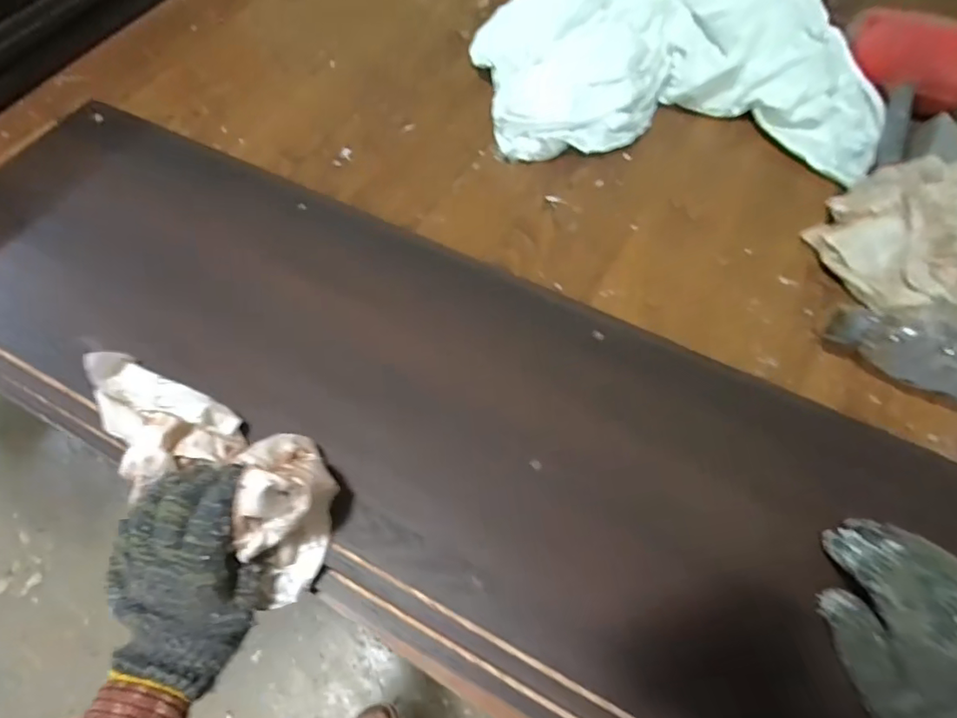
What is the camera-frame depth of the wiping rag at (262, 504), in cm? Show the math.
Opposite edges: (83, 355), (326, 553)
Actual size across the line of sight ≈ 21.1 cm
Size in the image = √((326 - 83)² + (553 - 355)²) = 313 px
Focal length ≈ 540 px
Distance = focal length × actual size / size in the image = 540 × 21.1 / 313 = 36.4 cm
